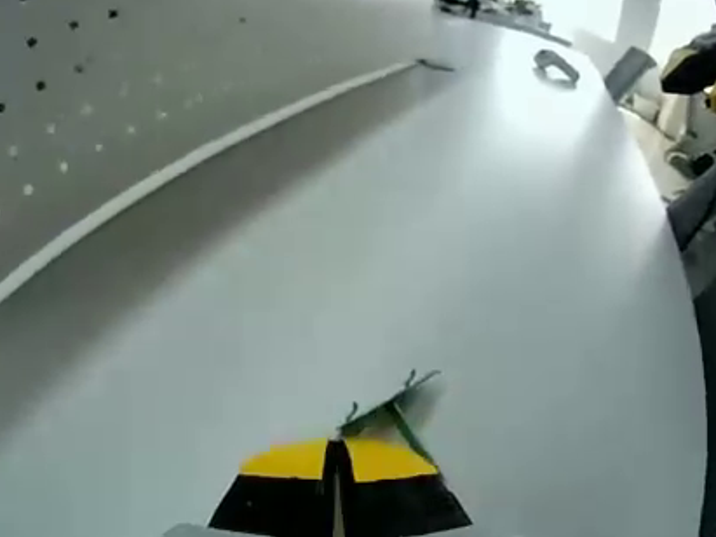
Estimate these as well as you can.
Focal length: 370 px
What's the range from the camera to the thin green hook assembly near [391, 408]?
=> approx. 138 millimeters
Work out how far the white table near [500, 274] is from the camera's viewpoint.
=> approx. 197 millimeters
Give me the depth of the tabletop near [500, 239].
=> approx. 220 millimeters
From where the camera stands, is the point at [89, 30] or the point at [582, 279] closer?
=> the point at [89, 30]
